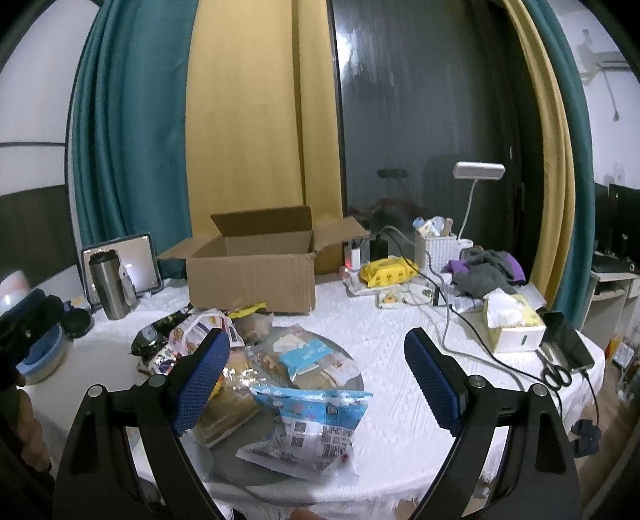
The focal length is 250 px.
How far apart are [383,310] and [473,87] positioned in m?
0.94

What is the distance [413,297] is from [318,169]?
389 mm

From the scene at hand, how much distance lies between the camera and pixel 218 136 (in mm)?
555

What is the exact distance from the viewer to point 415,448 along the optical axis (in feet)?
0.63

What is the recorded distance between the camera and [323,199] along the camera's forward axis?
638mm

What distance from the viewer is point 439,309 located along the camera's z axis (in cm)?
45.4

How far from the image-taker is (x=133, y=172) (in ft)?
1.77

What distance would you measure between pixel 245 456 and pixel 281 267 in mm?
338

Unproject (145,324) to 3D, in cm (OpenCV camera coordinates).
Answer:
(-37.5, 13.8, 43.5)

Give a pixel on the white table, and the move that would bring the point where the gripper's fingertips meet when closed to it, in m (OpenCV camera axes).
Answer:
(400,320), offset (0.158, 0.075, 0.311)

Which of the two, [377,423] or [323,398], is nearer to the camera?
[323,398]

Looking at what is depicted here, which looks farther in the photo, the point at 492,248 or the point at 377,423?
the point at 492,248

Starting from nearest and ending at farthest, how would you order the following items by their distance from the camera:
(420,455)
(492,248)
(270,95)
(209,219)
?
(420,455)
(270,95)
(209,219)
(492,248)

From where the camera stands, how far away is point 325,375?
27.7 centimetres

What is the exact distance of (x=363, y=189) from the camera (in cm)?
79.7

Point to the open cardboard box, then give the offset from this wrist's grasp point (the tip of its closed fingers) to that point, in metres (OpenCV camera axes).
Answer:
[252, 280], offset (-0.124, -0.001, 0.335)

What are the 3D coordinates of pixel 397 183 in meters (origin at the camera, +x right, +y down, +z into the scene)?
(0.279, -0.268, 0.787)

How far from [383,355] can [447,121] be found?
822 millimetres

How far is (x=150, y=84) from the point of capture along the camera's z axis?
0.46 meters
